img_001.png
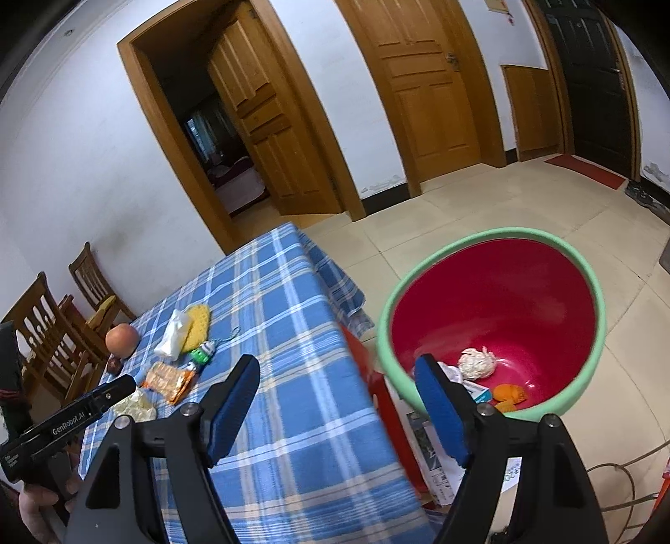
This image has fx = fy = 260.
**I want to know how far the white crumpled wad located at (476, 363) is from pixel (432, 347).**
0.093 m

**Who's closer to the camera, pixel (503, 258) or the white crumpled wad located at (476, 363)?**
pixel (503, 258)

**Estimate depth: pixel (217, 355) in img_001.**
0.284 m

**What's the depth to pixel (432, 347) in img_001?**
0.376 m

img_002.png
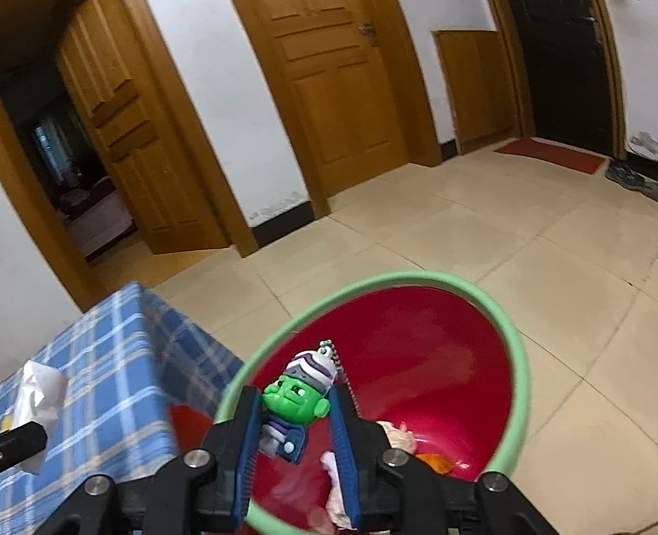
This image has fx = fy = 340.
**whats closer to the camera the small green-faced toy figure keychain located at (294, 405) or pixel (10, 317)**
the small green-faced toy figure keychain located at (294, 405)

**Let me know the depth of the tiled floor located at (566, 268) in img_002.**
1.008 m

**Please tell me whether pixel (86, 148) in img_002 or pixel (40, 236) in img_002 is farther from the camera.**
pixel (86, 148) in img_002

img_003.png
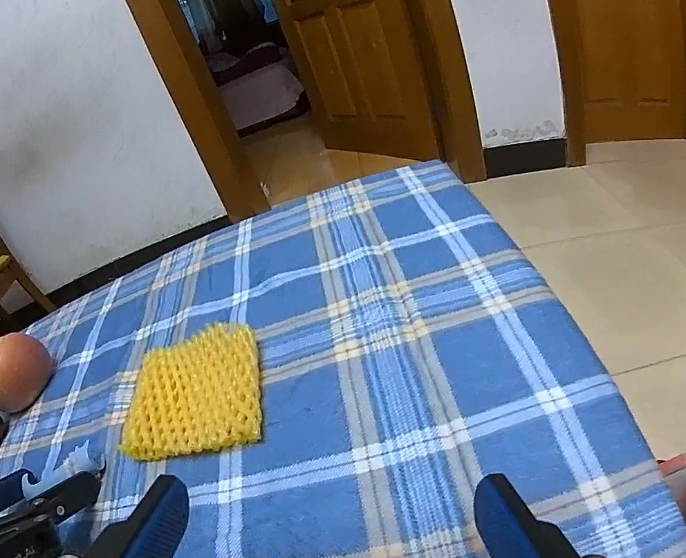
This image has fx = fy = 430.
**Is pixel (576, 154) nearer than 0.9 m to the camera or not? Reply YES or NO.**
NO

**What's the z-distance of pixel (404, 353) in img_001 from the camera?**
0.297 m

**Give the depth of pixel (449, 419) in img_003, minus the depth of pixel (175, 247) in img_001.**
-1.339 m

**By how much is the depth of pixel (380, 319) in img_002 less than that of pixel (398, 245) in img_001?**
0.974 m

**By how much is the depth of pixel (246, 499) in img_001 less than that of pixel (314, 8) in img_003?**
1.529 m

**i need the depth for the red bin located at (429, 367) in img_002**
0.349 m

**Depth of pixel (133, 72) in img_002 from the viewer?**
1.341 m

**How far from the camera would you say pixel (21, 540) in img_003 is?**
0.113 m

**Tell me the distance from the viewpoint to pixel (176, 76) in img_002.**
1.229 m

